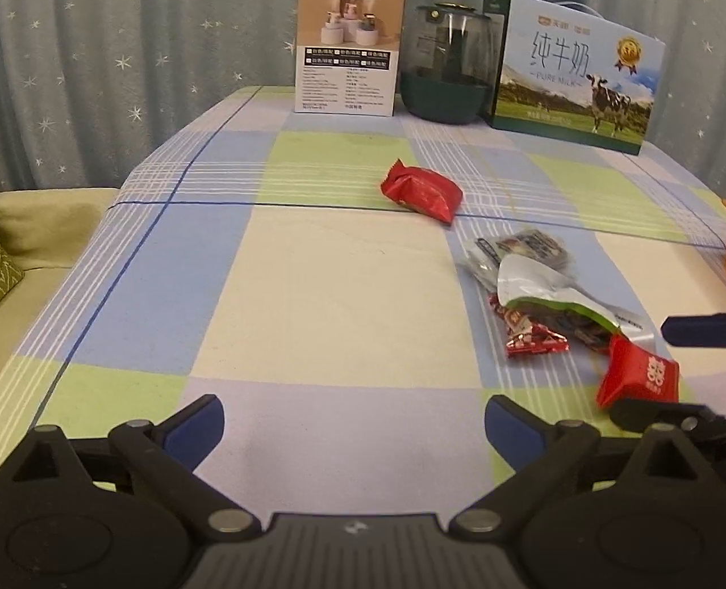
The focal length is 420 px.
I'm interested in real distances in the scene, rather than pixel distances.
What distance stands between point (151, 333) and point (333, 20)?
1.452 feet

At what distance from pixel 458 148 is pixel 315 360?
347 millimetres

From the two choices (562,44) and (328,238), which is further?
(562,44)

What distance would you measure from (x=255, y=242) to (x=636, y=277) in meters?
0.300

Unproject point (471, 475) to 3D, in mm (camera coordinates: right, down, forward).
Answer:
(47, 78, 167)

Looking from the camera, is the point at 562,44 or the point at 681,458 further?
the point at 562,44

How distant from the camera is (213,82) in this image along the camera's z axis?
2.333 feet

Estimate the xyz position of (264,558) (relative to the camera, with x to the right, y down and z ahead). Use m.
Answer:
(-0.014, 0.038, 0.051)

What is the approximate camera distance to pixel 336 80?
1.651 ft

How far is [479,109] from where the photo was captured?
533mm

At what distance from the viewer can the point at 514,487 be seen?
6.8cm

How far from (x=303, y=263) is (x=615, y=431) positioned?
21.3 cm

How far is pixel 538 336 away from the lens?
0.214 metres

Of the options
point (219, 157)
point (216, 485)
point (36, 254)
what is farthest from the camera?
point (36, 254)

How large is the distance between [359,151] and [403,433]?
1.052ft

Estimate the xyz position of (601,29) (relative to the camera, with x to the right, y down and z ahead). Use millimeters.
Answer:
(339, -375, 443)

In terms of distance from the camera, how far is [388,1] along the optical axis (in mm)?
439

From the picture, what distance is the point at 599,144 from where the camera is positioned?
1.818ft

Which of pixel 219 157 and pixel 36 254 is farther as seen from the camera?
pixel 36 254

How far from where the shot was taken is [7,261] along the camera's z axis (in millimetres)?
680

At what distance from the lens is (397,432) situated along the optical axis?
18.3cm

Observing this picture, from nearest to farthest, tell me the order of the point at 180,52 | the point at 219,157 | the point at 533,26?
the point at 219,157 → the point at 533,26 → the point at 180,52

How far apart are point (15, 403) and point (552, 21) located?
2.221ft
